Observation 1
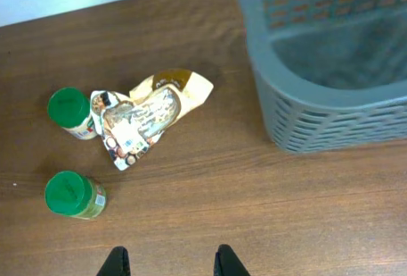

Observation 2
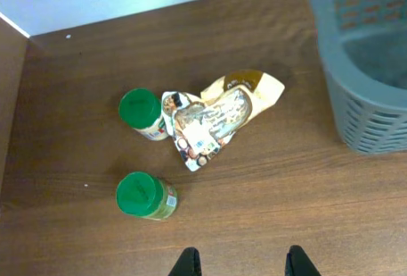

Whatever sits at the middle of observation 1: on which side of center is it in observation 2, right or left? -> right
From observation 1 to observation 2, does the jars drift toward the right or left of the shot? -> right
